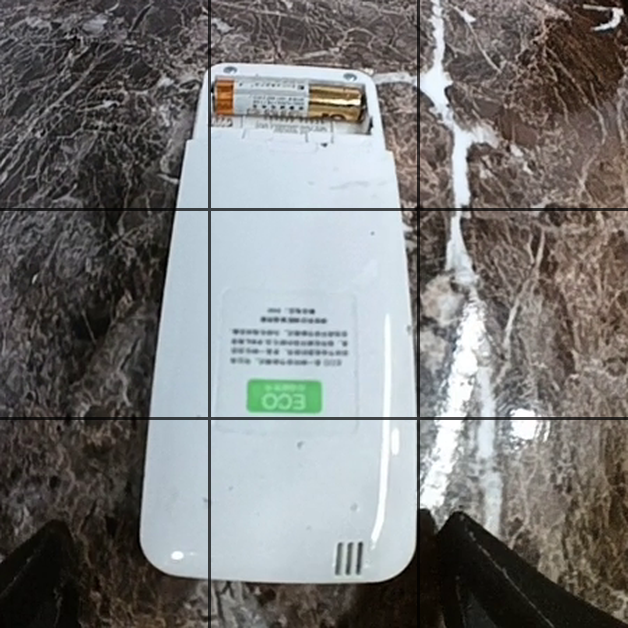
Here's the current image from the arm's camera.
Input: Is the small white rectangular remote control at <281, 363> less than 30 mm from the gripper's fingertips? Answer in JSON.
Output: {"answer": false}
